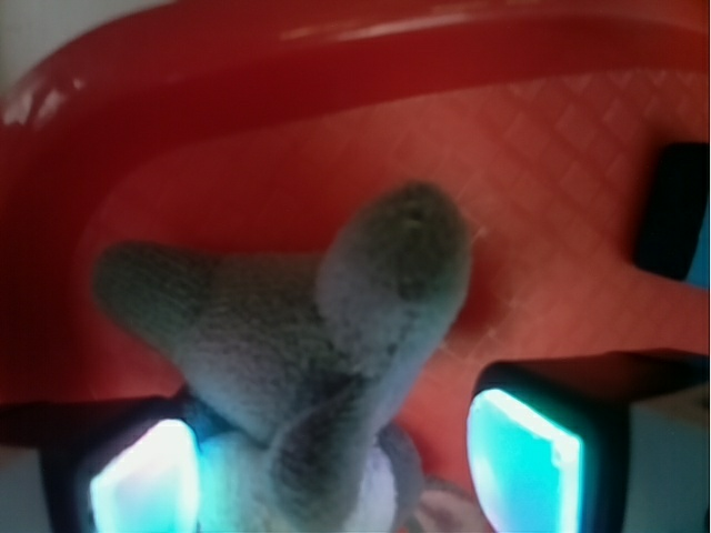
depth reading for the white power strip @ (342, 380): not visible
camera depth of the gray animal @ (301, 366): 0.05m
